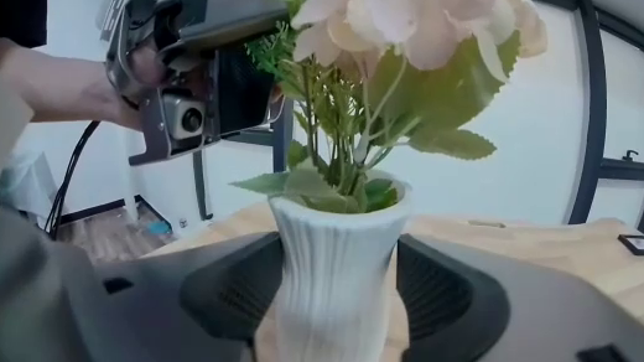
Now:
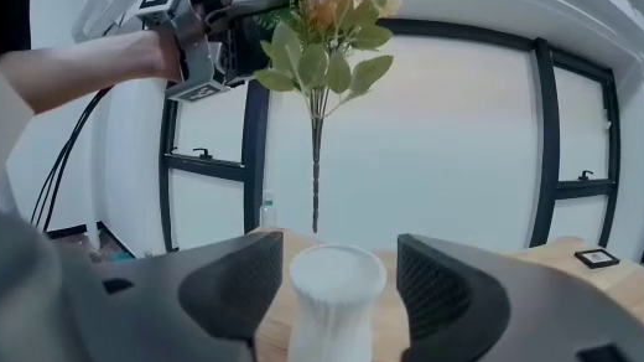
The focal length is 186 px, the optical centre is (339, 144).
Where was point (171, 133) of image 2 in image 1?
hidden
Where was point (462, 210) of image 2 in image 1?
[500, 179]
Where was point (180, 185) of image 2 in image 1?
[213, 154]
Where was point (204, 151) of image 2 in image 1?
hidden
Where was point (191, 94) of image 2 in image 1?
moved
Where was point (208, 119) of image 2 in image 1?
hidden
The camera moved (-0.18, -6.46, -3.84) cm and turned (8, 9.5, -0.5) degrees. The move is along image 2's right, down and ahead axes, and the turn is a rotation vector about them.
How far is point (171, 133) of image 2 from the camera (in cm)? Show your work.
Same point in image 1: hidden, so can't triangulate
Depth ≈ 118.0 cm
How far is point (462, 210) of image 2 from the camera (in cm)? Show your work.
Same point in image 1: (500, 179)
Lens distortion: too large to triangulate
Depth ≈ 87.6 cm
